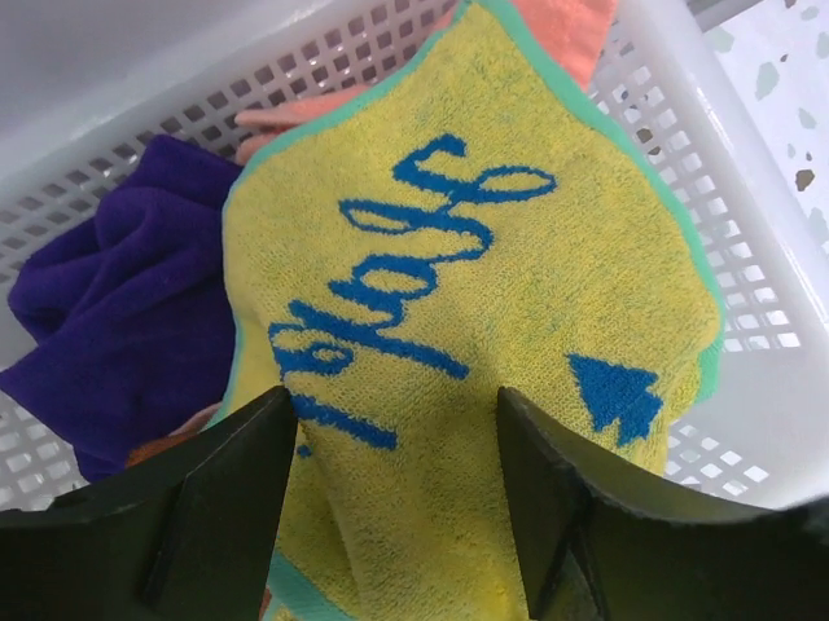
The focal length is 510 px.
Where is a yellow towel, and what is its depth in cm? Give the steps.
Position in the image: (456, 238)
Endpoints: (294, 462), (657, 176)
Size in the image = sqrt((657 - 294)^2 + (462 - 176)^2) = 462 px
Real size: about 15.1 cm
Depth = focal length * real size / size in the image = 510 * 15.1 / 462 = 16.7 cm
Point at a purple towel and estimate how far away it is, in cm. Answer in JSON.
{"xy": [122, 304], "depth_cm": 17.7}
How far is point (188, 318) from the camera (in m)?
0.185
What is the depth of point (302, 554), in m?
0.141
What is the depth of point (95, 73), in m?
0.167
